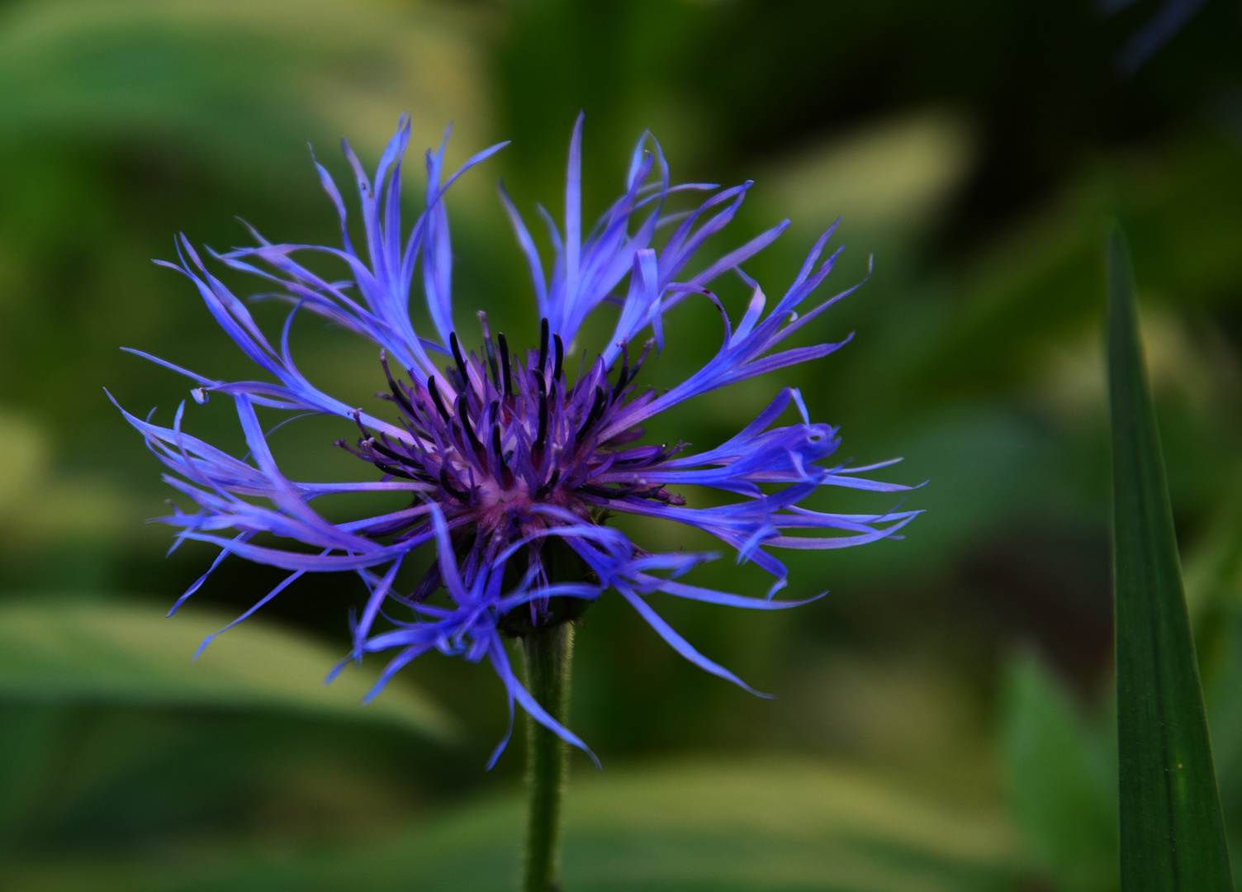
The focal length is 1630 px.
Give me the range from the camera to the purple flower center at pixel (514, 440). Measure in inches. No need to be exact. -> Estimated at 4 in.
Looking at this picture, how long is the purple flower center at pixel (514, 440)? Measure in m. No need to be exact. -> It measures roughly 0.02 m.
